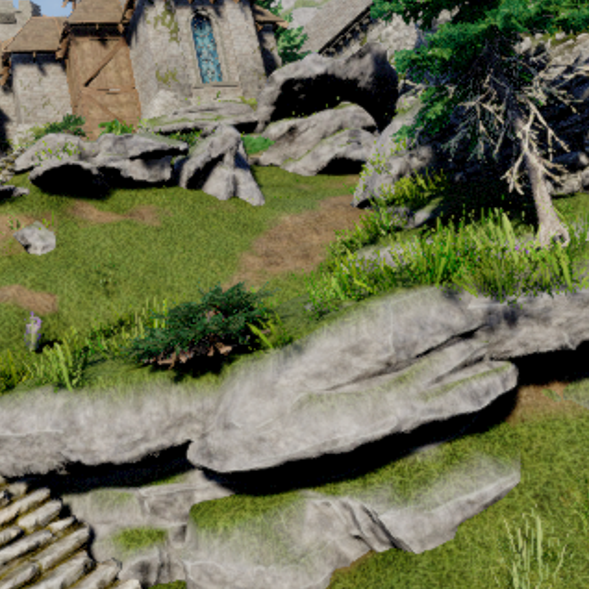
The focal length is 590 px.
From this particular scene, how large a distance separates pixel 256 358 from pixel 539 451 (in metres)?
3.26

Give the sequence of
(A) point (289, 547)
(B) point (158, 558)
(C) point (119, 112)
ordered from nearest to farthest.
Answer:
(A) point (289, 547), (B) point (158, 558), (C) point (119, 112)

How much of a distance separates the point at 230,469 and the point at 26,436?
3.13m

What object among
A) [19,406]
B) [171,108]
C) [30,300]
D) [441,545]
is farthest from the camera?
[171,108]

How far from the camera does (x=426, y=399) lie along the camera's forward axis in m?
7.10

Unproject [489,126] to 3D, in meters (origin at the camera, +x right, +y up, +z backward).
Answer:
(3.53, 3.22, -11.67)

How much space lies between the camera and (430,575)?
6.48 meters

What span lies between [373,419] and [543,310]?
7.60 feet

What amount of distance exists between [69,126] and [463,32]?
12495mm

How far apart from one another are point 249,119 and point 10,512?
21.1 metres

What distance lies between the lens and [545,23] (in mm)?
10330

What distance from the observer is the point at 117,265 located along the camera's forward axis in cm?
1476

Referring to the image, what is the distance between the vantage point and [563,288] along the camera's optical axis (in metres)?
7.44

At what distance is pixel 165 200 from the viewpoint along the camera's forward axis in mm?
17881

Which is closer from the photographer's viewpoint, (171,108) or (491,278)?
(491,278)

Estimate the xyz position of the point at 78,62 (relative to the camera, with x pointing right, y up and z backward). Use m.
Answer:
(-11.22, 12.12, -28.12)

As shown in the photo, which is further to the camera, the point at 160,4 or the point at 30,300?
the point at 160,4

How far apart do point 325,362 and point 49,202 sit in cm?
1219

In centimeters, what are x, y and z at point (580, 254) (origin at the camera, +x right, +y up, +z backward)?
(323, 54, -771)

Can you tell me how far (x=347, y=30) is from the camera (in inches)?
1559

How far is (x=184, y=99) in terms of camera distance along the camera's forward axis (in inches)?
1077

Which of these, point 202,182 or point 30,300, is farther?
point 202,182

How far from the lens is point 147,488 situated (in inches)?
334
